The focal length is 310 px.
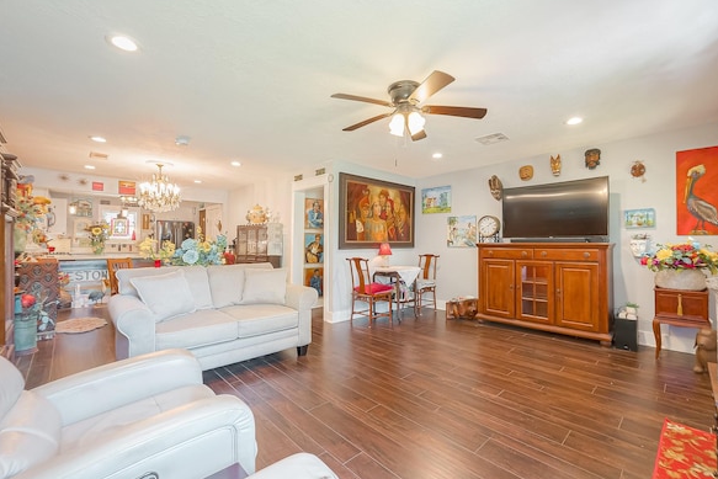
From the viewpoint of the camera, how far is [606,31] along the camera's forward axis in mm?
1814

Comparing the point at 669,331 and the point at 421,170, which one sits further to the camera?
the point at 421,170

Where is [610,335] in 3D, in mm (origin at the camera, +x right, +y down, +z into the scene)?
(2918, 1110, 3425)

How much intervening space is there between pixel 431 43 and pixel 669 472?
2800mm

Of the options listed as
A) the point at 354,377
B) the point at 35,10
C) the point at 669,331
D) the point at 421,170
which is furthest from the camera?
the point at 421,170

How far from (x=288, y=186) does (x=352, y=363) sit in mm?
3994

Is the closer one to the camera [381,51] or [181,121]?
[381,51]

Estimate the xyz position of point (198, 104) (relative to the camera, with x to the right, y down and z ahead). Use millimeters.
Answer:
(-1518, -1296, 3001)

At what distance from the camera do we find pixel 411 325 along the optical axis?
14.8 ft

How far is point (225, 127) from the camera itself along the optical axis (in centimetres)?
359

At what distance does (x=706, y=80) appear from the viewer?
90.9 inches

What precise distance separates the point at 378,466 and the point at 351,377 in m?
1.12

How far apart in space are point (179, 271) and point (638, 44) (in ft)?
13.7

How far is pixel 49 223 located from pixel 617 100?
32.0ft

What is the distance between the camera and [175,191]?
5517mm

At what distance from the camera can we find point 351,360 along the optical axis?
126 inches

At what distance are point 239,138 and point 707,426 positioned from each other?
4989 millimetres

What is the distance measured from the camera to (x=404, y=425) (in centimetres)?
205

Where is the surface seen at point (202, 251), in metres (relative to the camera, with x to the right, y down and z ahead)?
(-1.75, 0.14, 3.55)

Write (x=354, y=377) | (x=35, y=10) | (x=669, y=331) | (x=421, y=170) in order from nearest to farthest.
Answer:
(x=35, y=10)
(x=354, y=377)
(x=669, y=331)
(x=421, y=170)

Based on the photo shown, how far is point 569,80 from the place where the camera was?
7.74 feet

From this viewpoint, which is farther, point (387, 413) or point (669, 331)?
point (669, 331)

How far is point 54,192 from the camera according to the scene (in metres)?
6.86
